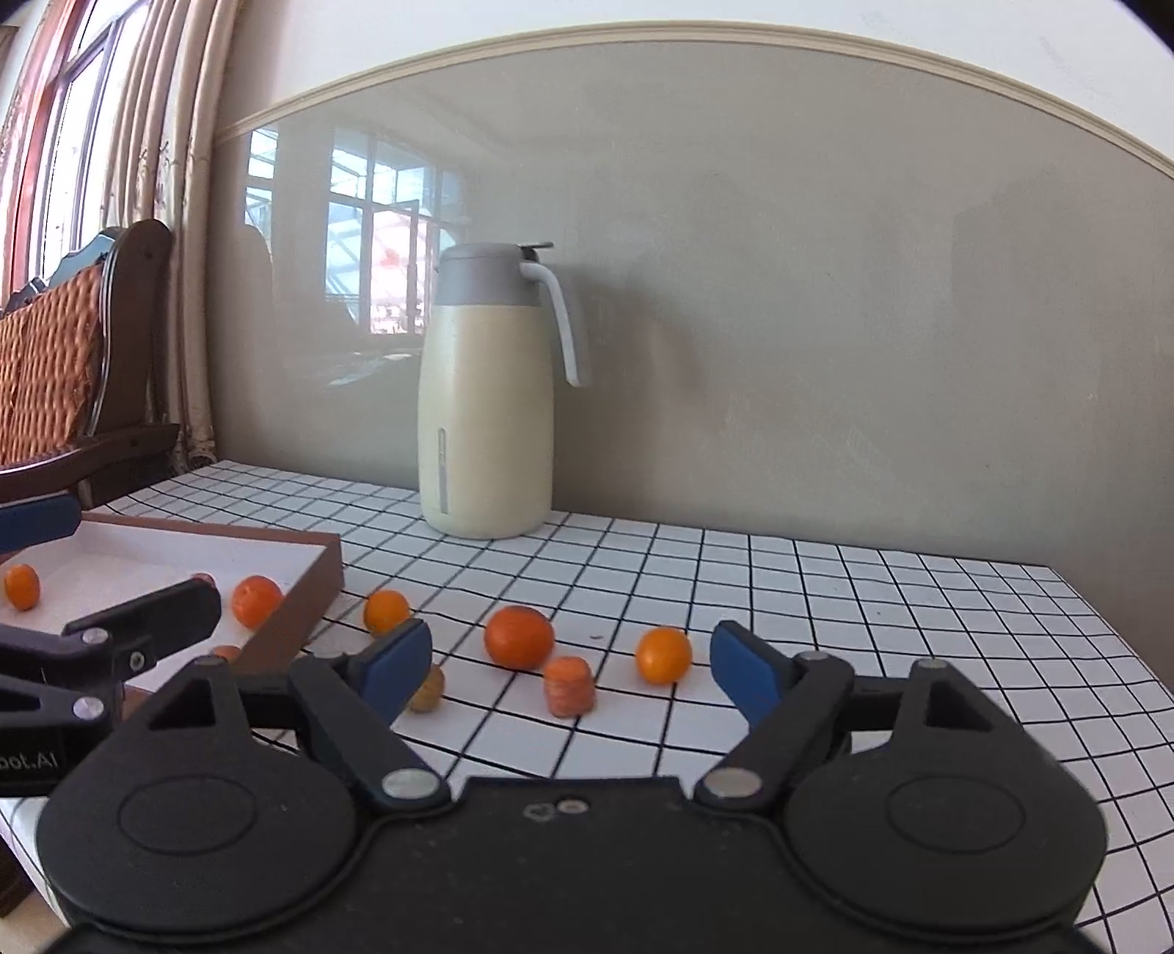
[request] If you widened the canvas to add room next to the cream thermos jug on the side away from the small orange at (x=254, y=597), which edge would you extend, left or right?
[reply] Right
[request] If someone looked at this image through the back of the sheet, on which side of the small orange at (x=254, y=597) would they see the cream thermos jug, left or right?
[reply] Left
[request] Would the cream thermos jug need a longer hook than the small orange at (x=254, y=597) to pull it in to the camera?
[reply] Yes
[request] Considering only the small orange at (x=254, y=597) and the cream thermos jug, is the small orange at (x=254, y=597) in the foreground or the background?
[reply] The foreground
